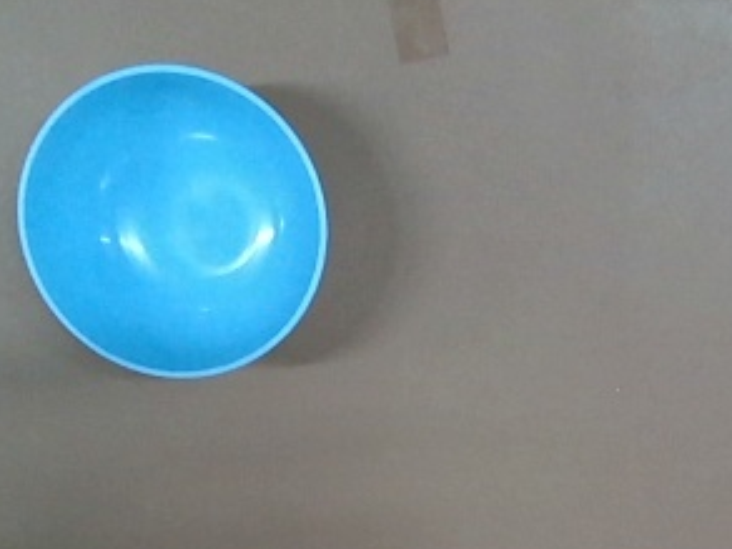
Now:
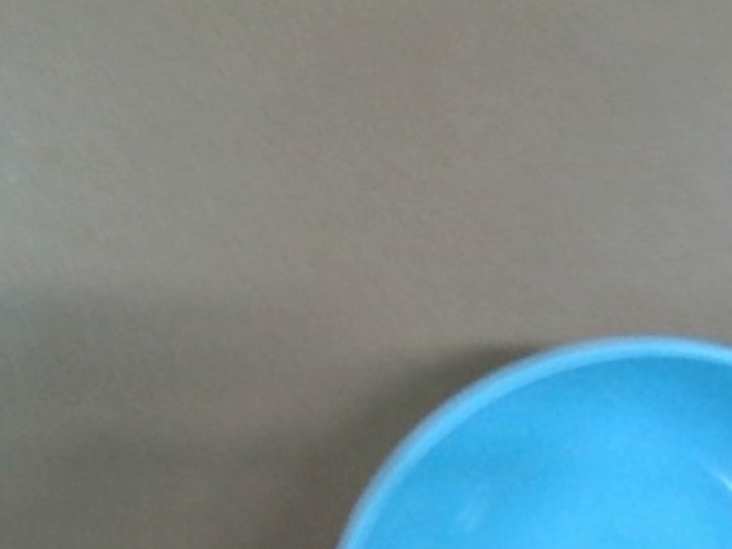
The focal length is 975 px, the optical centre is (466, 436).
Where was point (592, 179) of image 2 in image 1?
out of view
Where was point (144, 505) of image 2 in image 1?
out of view
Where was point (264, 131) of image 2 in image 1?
out of view
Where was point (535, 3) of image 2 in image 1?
out of view
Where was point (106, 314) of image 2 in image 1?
out of view
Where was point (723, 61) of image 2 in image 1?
out of view
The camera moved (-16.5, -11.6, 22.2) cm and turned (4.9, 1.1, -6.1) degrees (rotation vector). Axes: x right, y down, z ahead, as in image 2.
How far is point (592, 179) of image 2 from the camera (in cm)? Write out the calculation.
Same point in image 1: out of view, so can't triangulate
Depth ≈ 24.3 cm
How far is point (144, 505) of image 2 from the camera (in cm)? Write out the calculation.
Same point in image 1: out of view, so can't triangulate
Depth ≈ 25.6 cm
